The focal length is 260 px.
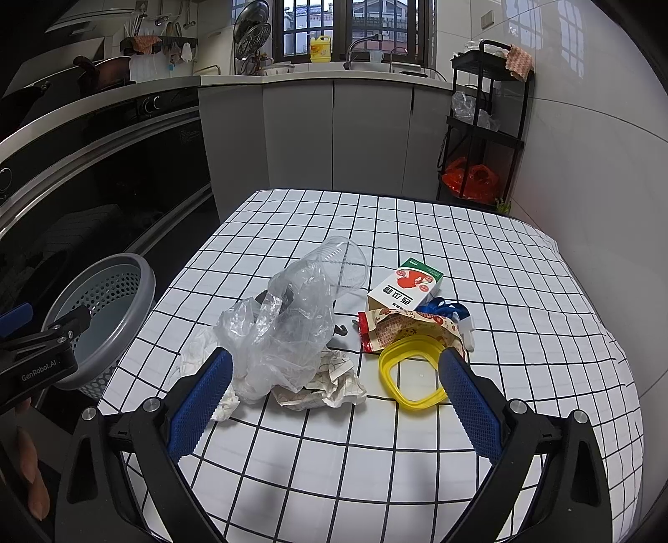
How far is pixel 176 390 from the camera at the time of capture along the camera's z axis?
0.235ft

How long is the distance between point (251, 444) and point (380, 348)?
14.7 centimetres

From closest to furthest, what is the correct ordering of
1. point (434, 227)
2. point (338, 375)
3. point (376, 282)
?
1. point (338, 375)
2. point (376, 282)
3. point (434, 227)

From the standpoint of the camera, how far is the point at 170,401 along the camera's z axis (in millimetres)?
66

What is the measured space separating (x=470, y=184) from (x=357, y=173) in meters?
0.594

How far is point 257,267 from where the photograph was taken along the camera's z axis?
13.93 inches

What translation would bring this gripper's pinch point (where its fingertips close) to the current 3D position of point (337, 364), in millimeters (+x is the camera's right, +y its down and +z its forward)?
(1, 24, 58)

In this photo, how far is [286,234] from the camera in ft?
1.370

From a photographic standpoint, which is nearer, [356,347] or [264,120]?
[356,347]

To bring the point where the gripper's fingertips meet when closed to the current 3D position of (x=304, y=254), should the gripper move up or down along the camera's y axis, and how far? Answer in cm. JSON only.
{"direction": "up", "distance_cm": 8.1}

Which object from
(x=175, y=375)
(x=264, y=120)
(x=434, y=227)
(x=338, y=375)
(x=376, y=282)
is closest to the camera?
(x=338, y=375)

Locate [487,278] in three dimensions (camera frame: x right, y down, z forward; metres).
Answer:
(0.231, -0.010, 0.339)

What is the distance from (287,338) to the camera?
174 mm

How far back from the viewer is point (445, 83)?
78.0cm

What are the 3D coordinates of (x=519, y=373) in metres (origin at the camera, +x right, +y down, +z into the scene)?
(0.206, 0.099, 0.219)

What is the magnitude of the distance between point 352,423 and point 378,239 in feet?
0.956

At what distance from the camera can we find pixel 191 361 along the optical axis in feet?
0.712

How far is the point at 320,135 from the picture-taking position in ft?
3.560

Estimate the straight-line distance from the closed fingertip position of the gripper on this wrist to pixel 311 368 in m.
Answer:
0.046

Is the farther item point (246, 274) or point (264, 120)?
point (264, 120)

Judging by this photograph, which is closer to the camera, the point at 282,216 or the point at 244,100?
the point at 282,216

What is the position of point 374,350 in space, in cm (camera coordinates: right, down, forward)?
(3.7, 6.2, 23.6)

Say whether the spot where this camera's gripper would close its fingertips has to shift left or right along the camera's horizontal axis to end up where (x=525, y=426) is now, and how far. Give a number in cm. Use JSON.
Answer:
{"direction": "right", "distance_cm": 5.6}

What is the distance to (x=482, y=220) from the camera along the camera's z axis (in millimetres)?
469

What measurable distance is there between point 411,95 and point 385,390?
3.866 feet

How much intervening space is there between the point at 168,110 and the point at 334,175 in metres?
0.870

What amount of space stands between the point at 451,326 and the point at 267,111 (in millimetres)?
1285
